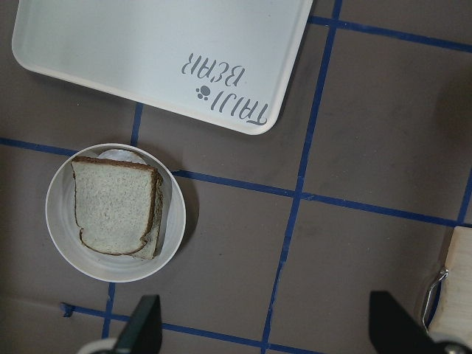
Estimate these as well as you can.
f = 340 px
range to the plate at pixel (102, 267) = 508 millimeters
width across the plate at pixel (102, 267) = 199 millimeters
